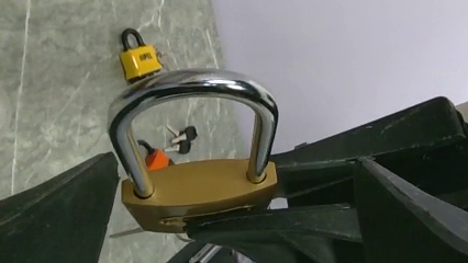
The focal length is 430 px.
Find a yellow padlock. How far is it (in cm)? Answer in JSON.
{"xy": [140, 61], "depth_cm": 54.2}
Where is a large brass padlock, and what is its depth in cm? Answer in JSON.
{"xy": [162, 198], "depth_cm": 15.2}
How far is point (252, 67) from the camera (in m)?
0.84
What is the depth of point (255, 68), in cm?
83.5
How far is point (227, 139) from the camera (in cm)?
77.7
